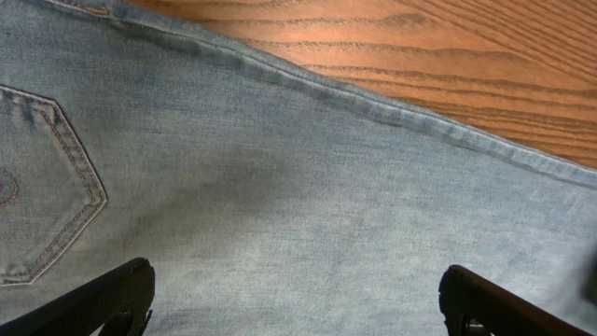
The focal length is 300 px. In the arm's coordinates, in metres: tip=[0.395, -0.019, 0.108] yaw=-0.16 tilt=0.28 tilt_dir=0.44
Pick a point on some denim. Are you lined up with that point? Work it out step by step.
Denim: at (281, 188)
Spot straight below the gripper: (258, 169)
Offset right in the picture ≈ 0.016 m
Offset up in the picture ≈ -0.015 m
Picture right, in the arm's axes = (cos(yaw), sin(yaw)) = (cos(-0.16), sin(-0.16)) = (0.987, -0.159)
Picture up, in the arm's axes = (-sin(yaw), cos(yaw)) = (0.159, 0.987)
Move = offset right · picture right + offset up · picture up = 0.016 · (0.987, -0.159) + (-0.015) · (0.159, 0.987) = (0.013, -0.017) m
New position = tip + move = (0.395, -0.019) + (0.013, -0.017) = (0.408, -0.036) m
Length of the move = √(0.013² + (-0.017)²) = 0.021 m
Lined up (within 0.02 m)? 0.021 ≥ 0.02, so no
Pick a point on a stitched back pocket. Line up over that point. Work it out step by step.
Stitched back pocket: at (47, 188)
Spot straight below the gripper: (258, 169)
Offset right in the picture ≈ -0.125 m
Offset up in the picture ≈ -0.005 m
Picture right, in the arm's axes = (cos(yaw), sin(yaw)) = (cos(-0.16), sin(-0.16)) = (0.987, -0.159)
Picture up, in the arm's axes = (-sin(yaw), cos(yaw)) = (0.159, 0.987)
Move = offset right · picture right + offset up · picture up = -0.125 · (0.987, -0.159) + (-0.005) · (0.159, 0.987) = (-0.124, 0.015) m
New position = tip + move = (0.395, -0.019) + (-0.124, 0.015) = (0.271, -0.004) m
Length of the move = √((-0.124)² + 0.015²) = 0.125 m
Lined up before the move (within 0.02 m)? 0.125 ≥ 0.02, so no
